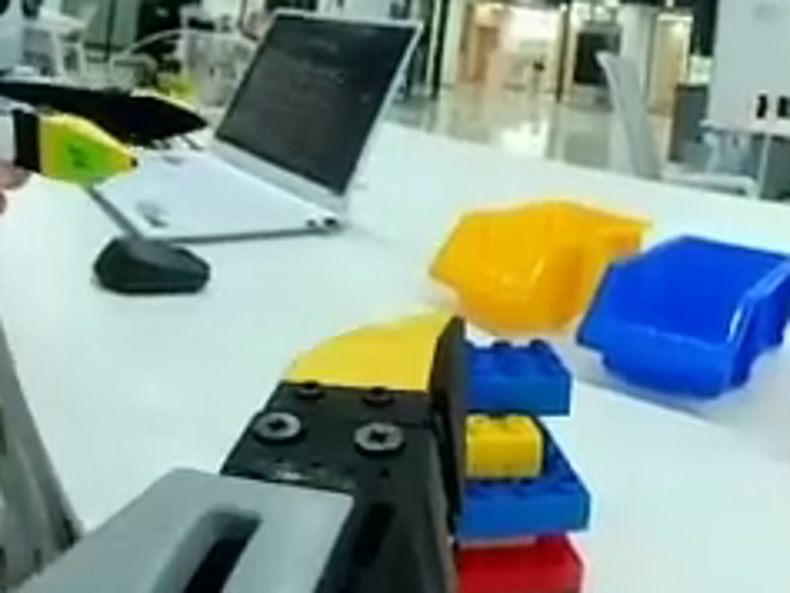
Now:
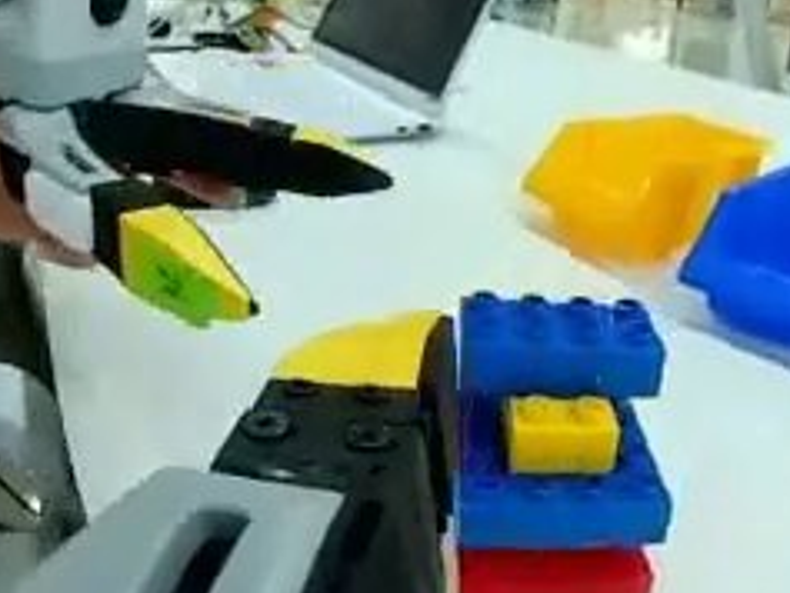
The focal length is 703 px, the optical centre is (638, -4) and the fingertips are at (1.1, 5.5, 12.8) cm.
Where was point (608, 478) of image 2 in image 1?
[536, 480]
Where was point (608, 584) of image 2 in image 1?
[541, 572]
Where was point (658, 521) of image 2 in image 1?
[579, 512]
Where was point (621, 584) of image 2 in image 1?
[553, 572]
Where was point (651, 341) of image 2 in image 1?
[561, 371]
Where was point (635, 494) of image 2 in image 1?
[558, 491]
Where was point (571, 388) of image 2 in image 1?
[499, 409]
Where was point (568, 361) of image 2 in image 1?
[495, 389]
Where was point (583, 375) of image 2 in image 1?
[507, 401]
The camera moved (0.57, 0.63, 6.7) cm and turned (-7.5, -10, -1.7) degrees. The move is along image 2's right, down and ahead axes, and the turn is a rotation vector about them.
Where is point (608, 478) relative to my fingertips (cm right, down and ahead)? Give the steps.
Same point in image 1: (536, 480)
Lens distortion: too large to triangulate
Estimated depth ≈ 17.6 cm
Right of the camera ≈ -0.9 cm
Down from the camera ≈ 14.6 cm
Offset = (right, down, depth) − fingertips = (-0.9, 14.6, 17.6) − (1.1, 5.5, 12.8) = (-2.0, 9.1, 4.8) cm
Would closing now pinch that exact spot? no
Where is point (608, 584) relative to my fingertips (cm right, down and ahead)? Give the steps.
Same point in image 1: (541, 572)
Lens distortion: large, but it mostly cancels out here
With the camera's turn undone = (541, 572) rotated by (7.5, 10, 1.7) degrees = (654, 427)
Disparity in y = 427 − 584 = -157 px
Pixels from centre = 427 − (-4) = 431 px
Depth = (focal length × move down − pixels from centre × move ahead) ÷ disparity = (703 × 0.63 − 431 × 6.7) ÷ (-157) = (442.89 − 2887.7) ÷ (-157) = -2444.81 ÷ (-157) = 15.6 cm
Right of the camera ≈ -0.9 cm
Down from the camera ≈ 17.8 cm
Offset = (right, down, depth) − fingertips = (-0.9, 17.8, 15.6) − (1.1, 5.5, 12.8) = (-2.0, 12.3, 2.8) cm
Would closing now pinch that exact spot? no
